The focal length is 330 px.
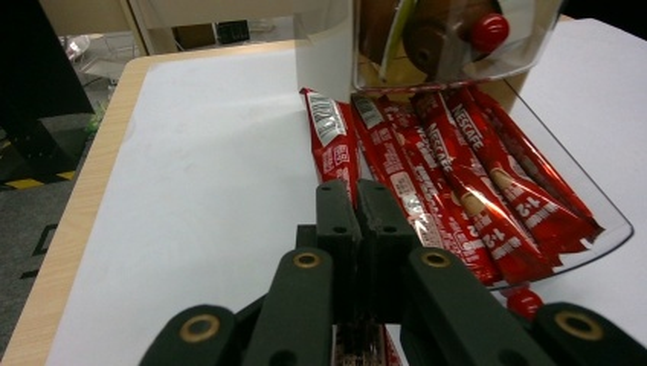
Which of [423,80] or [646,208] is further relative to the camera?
[646,208]

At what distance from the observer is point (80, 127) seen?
144.8 cm

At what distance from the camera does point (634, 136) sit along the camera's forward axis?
1.051ft

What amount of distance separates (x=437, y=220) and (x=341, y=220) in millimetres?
119

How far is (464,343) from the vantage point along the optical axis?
0.05 m

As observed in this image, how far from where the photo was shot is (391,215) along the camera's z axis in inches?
3.37

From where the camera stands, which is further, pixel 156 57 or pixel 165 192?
pixel 156 57

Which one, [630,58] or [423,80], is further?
[630,58]

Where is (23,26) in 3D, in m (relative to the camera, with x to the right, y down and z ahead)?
(-0.949, -0.496, 1.043)

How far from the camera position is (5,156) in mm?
1300

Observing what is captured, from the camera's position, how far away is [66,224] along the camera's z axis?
0.910ft

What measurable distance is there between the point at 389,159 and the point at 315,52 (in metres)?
0.10

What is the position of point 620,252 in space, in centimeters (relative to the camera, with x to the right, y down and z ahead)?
(20.6, 4.8, 22.8)

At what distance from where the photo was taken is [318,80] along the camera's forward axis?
0.25 meters

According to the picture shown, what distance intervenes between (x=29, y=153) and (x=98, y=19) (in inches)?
26.16

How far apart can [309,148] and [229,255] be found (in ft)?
0.42

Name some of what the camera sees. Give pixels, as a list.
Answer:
- sachet [331,128]

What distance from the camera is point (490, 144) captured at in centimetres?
21.1
